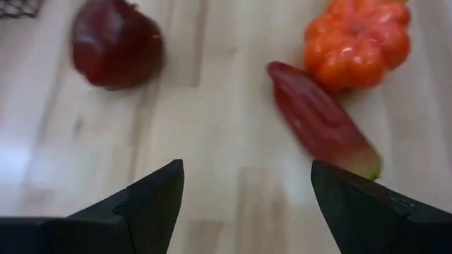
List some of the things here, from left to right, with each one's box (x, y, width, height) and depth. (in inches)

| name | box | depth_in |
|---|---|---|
| dark red pomegranate | [71, 0, 93, 90] | 7.5 |
| red chili pepper | [267, 61, 114, 119] | 7.1 |
| orange pumpkin | [304, 0, 106, 92] | 6.6 |

